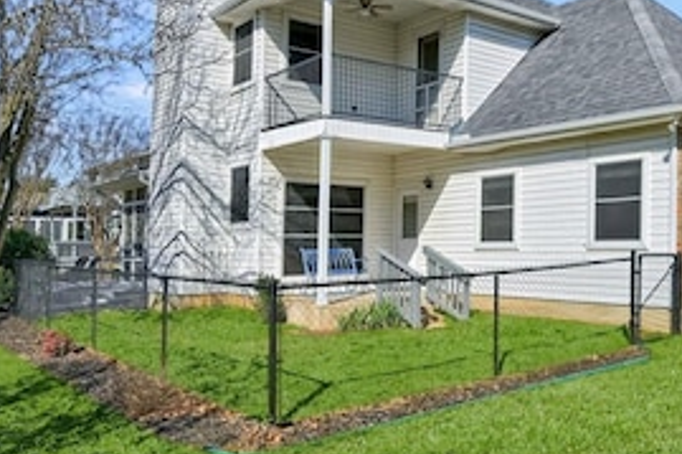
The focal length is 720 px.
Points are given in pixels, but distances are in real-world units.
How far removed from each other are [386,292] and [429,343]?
10.5 ft

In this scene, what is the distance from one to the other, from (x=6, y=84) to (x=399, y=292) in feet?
22.4

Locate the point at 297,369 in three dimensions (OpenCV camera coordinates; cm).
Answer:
(-45, 166, 845)

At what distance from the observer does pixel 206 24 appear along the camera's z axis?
51.1ft

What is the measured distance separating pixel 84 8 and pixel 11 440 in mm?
7663

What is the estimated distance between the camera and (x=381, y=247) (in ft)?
50.7

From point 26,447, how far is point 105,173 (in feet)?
63.4

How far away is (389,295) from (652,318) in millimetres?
4594

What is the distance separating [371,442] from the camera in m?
5.36

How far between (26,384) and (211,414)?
306cm

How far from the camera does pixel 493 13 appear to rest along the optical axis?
14.2m

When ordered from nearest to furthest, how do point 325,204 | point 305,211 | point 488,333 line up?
point 488,333 < point 325,204 < point 305,211

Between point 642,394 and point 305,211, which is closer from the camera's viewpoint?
point 642,394

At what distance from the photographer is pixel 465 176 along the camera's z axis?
13.6 m

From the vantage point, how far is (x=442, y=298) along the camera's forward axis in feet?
42.5

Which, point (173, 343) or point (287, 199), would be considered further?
point (287, 199)

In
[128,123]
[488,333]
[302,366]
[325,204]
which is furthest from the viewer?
[128,123]

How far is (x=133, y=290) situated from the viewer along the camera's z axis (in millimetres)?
17040

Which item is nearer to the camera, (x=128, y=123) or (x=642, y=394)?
(x=642, y=394)

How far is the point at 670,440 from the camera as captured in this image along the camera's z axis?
4.86 meters

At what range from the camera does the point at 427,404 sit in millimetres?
6427

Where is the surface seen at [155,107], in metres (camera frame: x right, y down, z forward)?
(-3.95, -2.60, 16.83)

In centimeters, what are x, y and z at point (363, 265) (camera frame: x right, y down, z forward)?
(57, 82, 1528)
